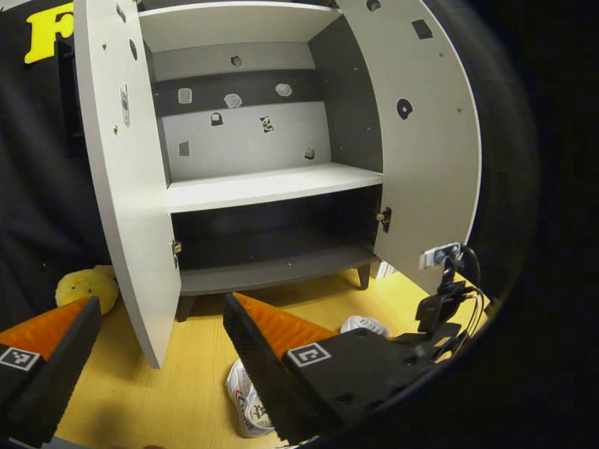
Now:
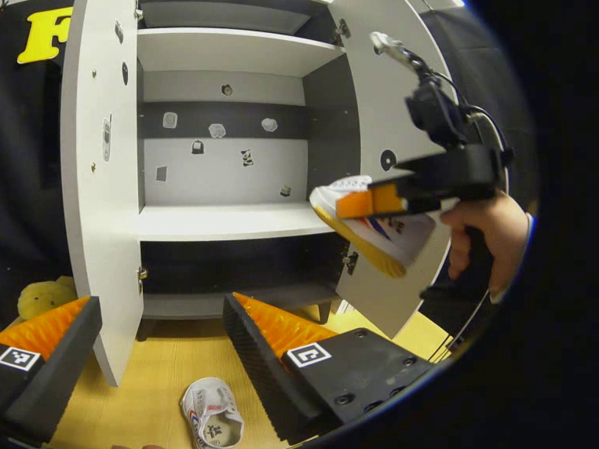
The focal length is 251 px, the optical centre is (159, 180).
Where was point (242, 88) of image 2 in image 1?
[250, 57]
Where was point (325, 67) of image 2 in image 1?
[327, 29]
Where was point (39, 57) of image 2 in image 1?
[46, 55]
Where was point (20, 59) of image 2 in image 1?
[27, 59]
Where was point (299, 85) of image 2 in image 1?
[305, 49]
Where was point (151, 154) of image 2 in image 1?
[172, 130]
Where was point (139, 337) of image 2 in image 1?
[178, 316]
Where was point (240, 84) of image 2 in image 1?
[248, 54]
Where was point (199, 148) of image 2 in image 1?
[217, 120]
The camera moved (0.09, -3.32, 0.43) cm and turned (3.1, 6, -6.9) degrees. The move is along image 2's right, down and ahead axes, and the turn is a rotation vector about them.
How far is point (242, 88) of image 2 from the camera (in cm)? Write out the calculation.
In image 1: (250, 57)
Lens distortion: too large to triangulate
Depth ≈ 65.5 cm
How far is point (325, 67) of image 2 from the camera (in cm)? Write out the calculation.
In image 1: (327, 29)
Lens distortion: too large to triangulate
Depth ≈ 48.8 cm
